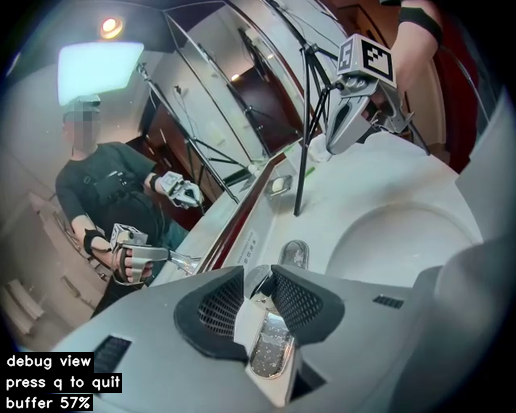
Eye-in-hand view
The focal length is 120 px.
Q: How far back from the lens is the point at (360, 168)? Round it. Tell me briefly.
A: It's 13 inches away.
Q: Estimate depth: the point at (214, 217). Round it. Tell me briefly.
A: The point at (214, 217) sits about 27 inches away.
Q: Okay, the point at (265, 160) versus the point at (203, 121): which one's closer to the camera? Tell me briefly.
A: That's the point at (265, 160).
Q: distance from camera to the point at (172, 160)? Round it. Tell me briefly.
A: About 61 inches.
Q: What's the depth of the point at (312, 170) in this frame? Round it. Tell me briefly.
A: It's roughly 20 inches from the lens.
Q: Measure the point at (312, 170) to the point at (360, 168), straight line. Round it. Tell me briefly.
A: Estimated: 8 inches.
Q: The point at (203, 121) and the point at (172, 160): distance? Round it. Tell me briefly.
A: Straight line: 47 inches.
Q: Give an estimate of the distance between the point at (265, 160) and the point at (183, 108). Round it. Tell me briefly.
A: Roughly 31 inches in a straight line.
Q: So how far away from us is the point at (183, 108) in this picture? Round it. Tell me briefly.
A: Maybe 27 inches.
